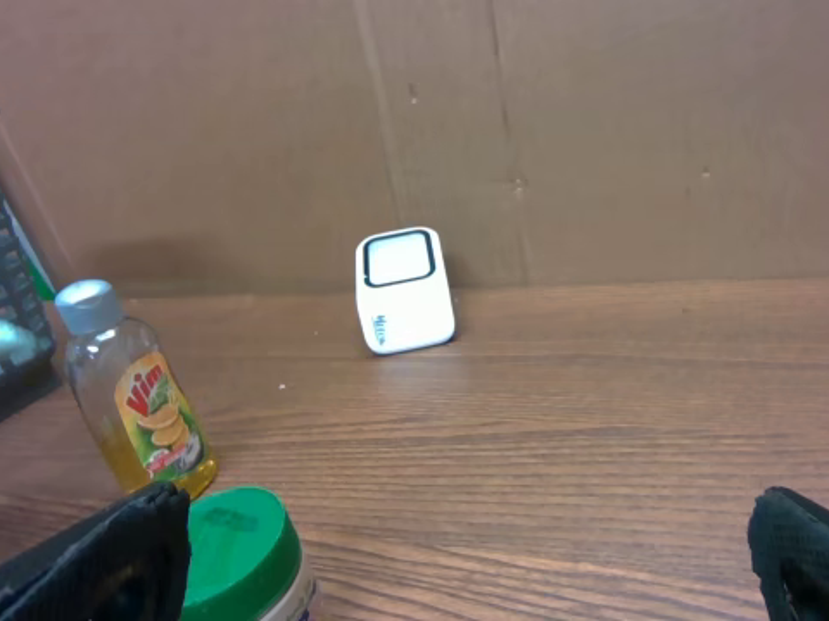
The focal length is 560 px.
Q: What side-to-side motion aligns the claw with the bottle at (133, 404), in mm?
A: 232 mm to the left
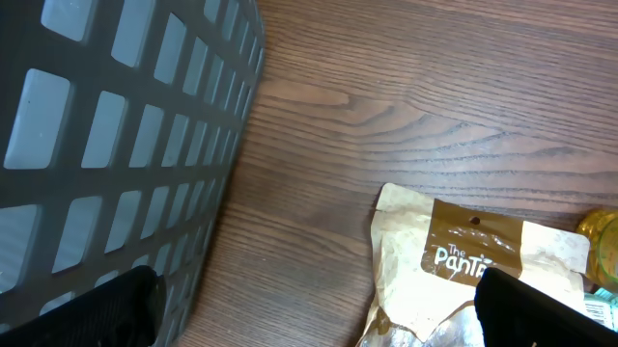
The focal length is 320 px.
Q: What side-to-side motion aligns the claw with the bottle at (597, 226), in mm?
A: 213 mm to the right
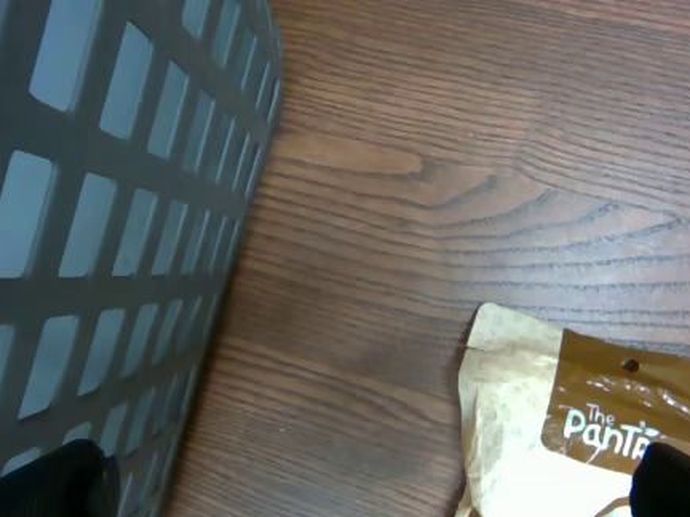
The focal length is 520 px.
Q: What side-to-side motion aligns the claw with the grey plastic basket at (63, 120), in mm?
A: 72 mm to the left
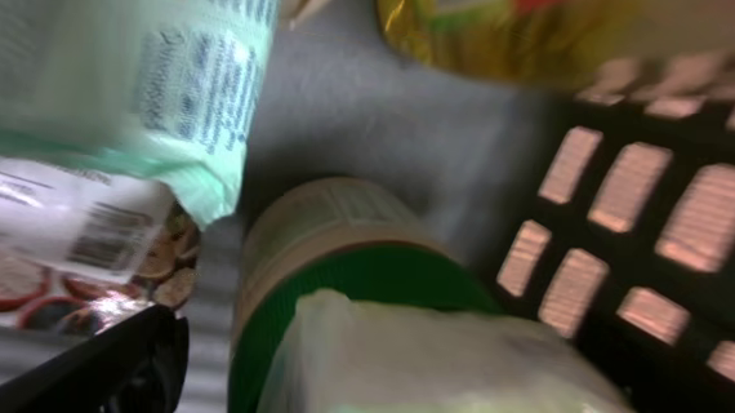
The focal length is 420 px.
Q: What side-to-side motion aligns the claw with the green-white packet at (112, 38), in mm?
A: 44 mm to the left
